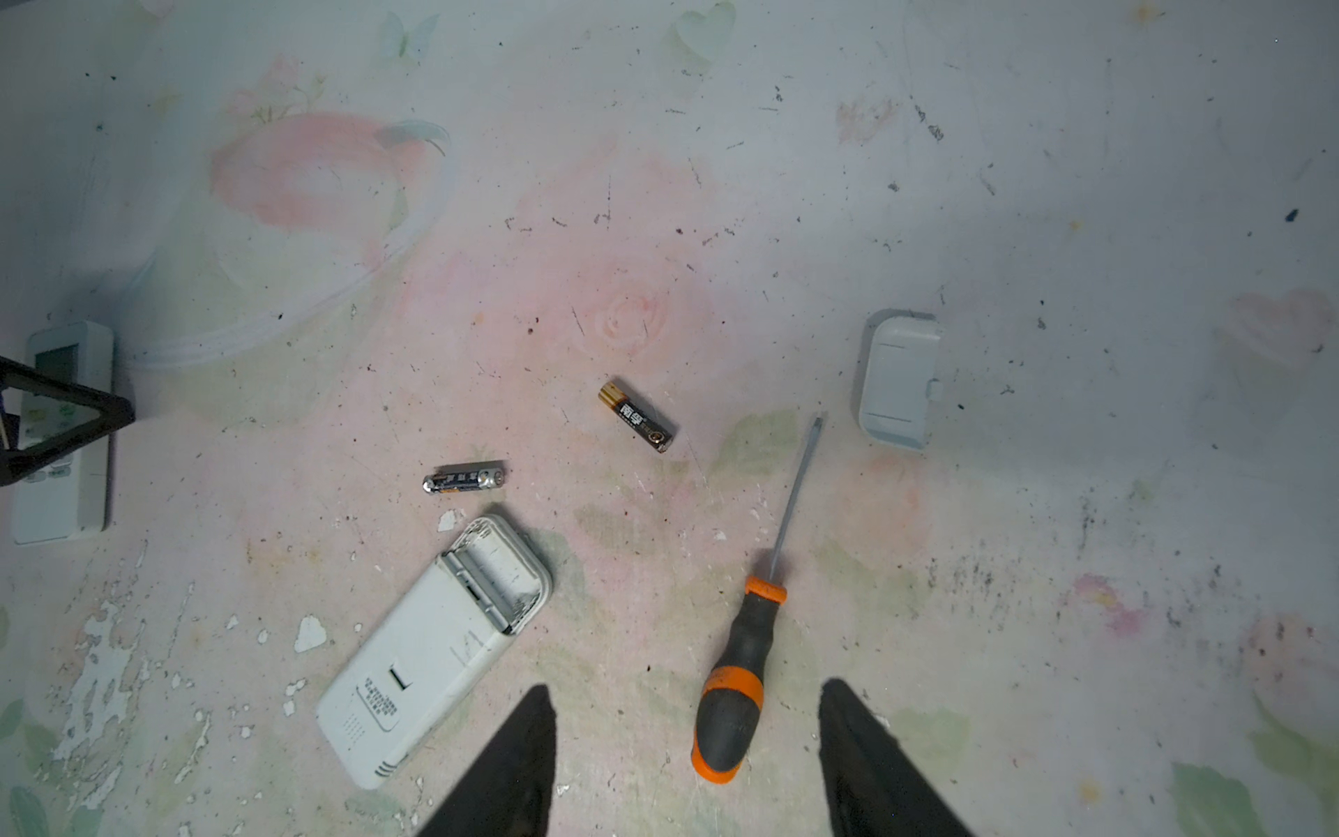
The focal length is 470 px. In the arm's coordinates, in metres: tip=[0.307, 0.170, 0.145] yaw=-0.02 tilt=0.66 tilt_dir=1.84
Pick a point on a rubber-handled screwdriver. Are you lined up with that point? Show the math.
Rubber-handled screwdriver: at (732, 692)
Going straight down, the gripper lands at: (737, 599)
Offset right in the picture ≈ -0.001 m
Offset up in the picture ≈ -0.032 m
Picture right, in the arm's axes = (cos(yaw), sin(yaw)) = (cos(-0.02), sin(-0.02)) = (1.000, -0.020)
Picture up, in the arm's axes = (-sin(yaw), cos(yaw)) = (0.020, 1.000)
Move = offset right × picture right + offset up × picture up = -0.001 × (1.000, -0.020) + (-0.032) × (0.020, 1.000) = (-0.002, -0.032) m
New position = tip + move = (0.307, 0.170) + (-0.002, -0.032) = (0.305, 0.138) m
Length of the move = √((-0.002)² + (-0.032)²) = 0.032 m
Lined up (within 0.02 m)? 0.032 ≥ 0.02, so no
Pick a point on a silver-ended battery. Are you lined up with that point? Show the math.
Silver-ended battery: at (457, 478)
Going straight down, the gripper lands at: (737, 599)
Offset right in the picture ≈ -0.143 m
Offset up in the picture ≈ 0.055 m
Picture right, in the arm's axes = (cos(yaw), sin(yaw)) = (cos(-0.02), sin(-0.02)) = (1.000, -0.020)
Picture up, in the arm's axes = (-sin(yaw), cos(yaw)) = (0.020, 1.000)
Move = offset right × picture right + offset up × picture up = -0.143 × (1.000, -0.020) + 0.055 × (0.020, 1.000) = (-0.142, 0.058) m
New position = tip + move = (0.307, 0.170) + (-0.142, 0.058) = (0.165, 0.228) m
Length of the move = √((-0.142)² + 0.058²) = 0.153 m
Lined up (within 0.02 m)? 0.153 ≥ 0.02, so no
